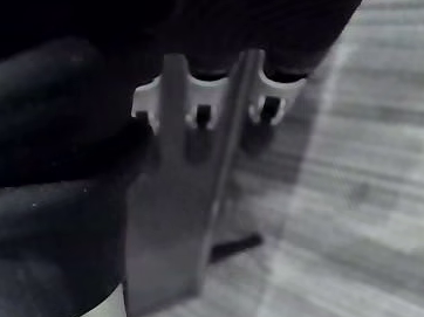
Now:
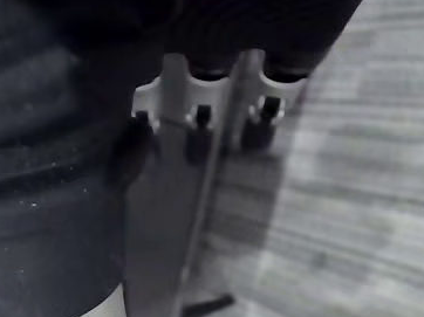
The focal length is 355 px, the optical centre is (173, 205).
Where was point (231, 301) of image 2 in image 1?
[259, 241]
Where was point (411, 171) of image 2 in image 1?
out of view
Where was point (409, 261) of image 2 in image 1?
out of view
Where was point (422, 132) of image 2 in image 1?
out of view
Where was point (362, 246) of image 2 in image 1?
[410, 174]
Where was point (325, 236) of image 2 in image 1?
[366, 166]
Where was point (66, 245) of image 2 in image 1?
on the gripper
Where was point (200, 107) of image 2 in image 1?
on the gripper
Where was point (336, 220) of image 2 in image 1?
[380, 147]
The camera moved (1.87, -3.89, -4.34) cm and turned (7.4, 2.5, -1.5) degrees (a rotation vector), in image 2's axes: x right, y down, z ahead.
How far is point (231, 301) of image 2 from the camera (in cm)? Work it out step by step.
Match in image 1: (259, 241)
Lens distortion: small
Corrected for the turn = (259, 241) rotated by (-7.4, -2.5, 1.5) degrees = (243, 290)
Disparity in x = 243 - 231 = 12 px
Pixels from centre = 243 - 173 = 70 px
Depth = (focal length · move right - pixels from centre · move ahead) / disparity = (355 · 1.87 - 70 · (-4.34)) / 12 = (663.85 - (-303.8)) / 12 = 967.65 / 12 = 80.6 cm
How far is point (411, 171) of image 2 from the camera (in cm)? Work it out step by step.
Match in image 1: out of view, so can't triangulate
Depth by eye ≈ 58.5 cm
